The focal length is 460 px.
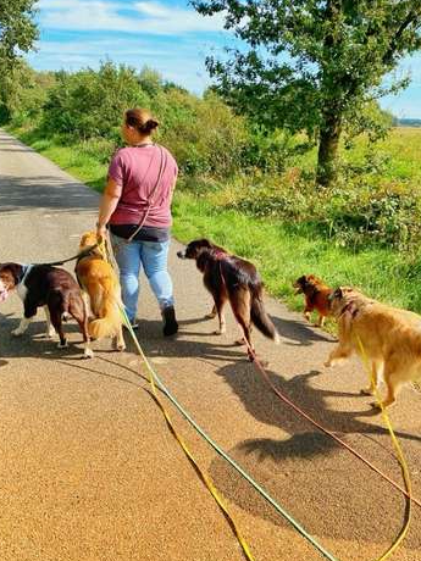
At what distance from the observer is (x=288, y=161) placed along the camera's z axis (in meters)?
14.9

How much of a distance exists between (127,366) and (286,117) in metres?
9.08

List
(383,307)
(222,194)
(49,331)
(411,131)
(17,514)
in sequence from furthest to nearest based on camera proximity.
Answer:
(411,131), (222,194), (49,331), (383,307), (17,514)

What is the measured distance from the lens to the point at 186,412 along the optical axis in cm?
385

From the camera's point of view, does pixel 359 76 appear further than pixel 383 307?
Yes

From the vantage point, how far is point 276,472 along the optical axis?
3.13 metres

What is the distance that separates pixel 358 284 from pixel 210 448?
402 cm

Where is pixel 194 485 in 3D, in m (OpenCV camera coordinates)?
(-0.10, 1.36, 3.03)

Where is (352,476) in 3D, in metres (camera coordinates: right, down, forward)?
(0.97, 1.34, 3.09)

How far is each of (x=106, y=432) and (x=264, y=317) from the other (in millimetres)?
1903

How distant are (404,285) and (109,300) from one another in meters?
4.15

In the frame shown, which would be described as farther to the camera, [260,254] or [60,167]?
[60,167]

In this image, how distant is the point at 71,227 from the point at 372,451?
353 inches

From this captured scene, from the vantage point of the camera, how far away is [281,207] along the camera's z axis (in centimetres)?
1087

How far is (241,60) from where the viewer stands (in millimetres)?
11828

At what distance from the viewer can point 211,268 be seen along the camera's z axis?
512 cm

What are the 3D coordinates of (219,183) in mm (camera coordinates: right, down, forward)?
(282, -3066, 14464)

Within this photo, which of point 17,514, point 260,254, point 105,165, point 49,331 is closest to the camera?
point 17,514

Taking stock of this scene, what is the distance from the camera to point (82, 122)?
30966 millimetres

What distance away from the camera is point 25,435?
3.58 m

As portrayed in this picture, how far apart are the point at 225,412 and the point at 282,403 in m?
0.52

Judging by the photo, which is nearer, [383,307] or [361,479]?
[361,479]

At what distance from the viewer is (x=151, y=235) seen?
188 inches
